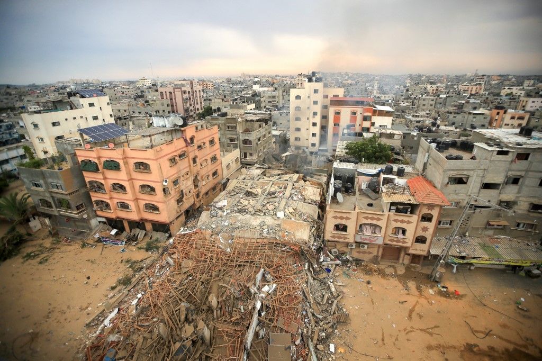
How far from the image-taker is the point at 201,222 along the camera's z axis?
21266mm

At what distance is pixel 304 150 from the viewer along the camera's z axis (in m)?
47.1

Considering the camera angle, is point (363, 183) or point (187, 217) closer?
point (363, 183)

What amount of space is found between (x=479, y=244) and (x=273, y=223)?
1612cm

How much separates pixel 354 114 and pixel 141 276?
3918 cm

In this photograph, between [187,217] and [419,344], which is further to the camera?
[187,217]

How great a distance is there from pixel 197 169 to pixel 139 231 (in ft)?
26.0

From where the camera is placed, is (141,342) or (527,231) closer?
(141,342)

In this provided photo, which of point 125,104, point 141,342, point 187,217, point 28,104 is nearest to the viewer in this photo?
point 141,342

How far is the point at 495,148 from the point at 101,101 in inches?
1964

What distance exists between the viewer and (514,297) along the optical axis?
54.2 feet

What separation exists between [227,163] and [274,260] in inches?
716

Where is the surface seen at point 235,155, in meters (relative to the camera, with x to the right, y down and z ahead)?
(-4.99, -3.56, 34.66)

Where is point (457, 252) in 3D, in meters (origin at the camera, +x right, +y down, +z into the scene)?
(13.89, 5.34, 18.20)

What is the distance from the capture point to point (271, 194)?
24156 mm

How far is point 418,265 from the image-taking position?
19.3m

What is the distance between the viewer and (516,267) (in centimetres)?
1830

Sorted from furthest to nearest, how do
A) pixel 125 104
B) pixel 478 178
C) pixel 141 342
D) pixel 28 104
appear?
pixel 125 104
pixel 28 104
pixel 478 178
pixel 141 342

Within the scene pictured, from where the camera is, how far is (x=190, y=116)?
74.9m

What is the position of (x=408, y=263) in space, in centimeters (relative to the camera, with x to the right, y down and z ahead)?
(1089, 661, 1939)

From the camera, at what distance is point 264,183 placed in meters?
26.5

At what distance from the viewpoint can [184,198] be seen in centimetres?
2370

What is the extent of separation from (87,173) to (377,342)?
2518 cm
